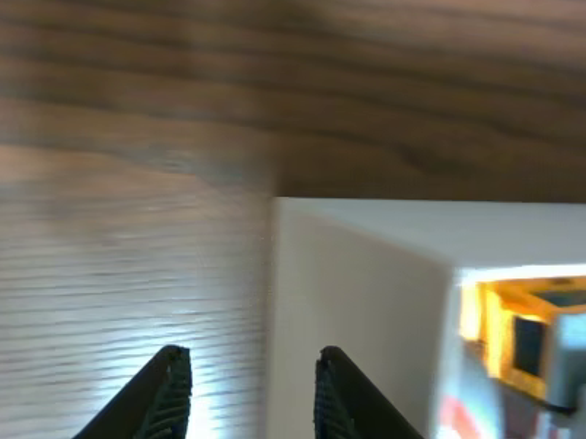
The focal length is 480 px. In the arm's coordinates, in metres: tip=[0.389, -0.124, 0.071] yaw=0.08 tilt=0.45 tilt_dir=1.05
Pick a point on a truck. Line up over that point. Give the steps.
Truck: pixel (570, 398)
Spot straight below the gripper: (183, 276)
Gap right in the picture ≈ 0.100 m
Gap up in the picture ≈ -0.024 m
Picture right, in the arm's axes = (cos(yaw), sin(yaw)) = (cos(0.08), sin(0.08)) = (0.997, 0.080)
Picture up, in the arm's axes = (-sin(yaw), cos(yaw)) = (-0.080, 0.997)
Move = gap right × picture right + gap up × picture up = 0.100 × (0.997, 0.080) + (-0.024) × (-0.080, 0.997) = (0.102, -0.016) m
Goal = tip + move = (0.389, -0.124) + (0.102, -0.016) = (0.491, -0.140) m
Length of the move = √(0.102² + (-0.016)²) = 0.103 m
Already lined up (within 0.02 m)? 0.103 ≥ 0.02, so no
